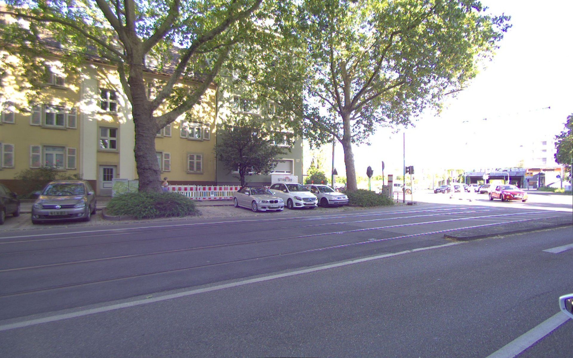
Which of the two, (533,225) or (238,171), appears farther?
(238,171)

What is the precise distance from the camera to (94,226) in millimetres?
9453

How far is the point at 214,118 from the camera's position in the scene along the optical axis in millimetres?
27993

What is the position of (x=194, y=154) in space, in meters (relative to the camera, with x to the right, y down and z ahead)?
(-8.65, -2.34, 26.96)

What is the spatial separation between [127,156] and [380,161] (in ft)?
66.0

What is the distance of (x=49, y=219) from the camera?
1135cm

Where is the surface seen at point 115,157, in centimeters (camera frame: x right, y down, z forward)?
(-1384, -178, 2346)

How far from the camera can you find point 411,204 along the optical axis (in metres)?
19.3

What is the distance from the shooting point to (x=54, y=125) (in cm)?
2142

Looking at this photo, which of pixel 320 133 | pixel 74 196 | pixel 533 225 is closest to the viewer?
pixel 533 225

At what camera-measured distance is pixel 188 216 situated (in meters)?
13.2

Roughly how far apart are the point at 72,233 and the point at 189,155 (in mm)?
19511

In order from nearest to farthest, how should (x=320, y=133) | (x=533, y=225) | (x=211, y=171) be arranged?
(x=533, y=225), (x=320, y=133), (x=211, y=171)

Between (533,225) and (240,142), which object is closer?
(533,225)

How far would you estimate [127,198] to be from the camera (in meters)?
12.8

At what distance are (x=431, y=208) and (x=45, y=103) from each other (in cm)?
2696

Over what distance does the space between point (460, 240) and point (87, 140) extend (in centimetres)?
2517

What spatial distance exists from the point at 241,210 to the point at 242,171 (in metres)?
11.0

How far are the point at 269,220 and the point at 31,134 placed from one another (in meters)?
20.8

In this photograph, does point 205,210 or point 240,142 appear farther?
point 240,142

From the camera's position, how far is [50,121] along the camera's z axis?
21.7 meters

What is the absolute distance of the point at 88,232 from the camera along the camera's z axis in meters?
8.04

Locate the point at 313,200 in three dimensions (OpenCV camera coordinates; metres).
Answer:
(1.52, 1.12, 17.83)
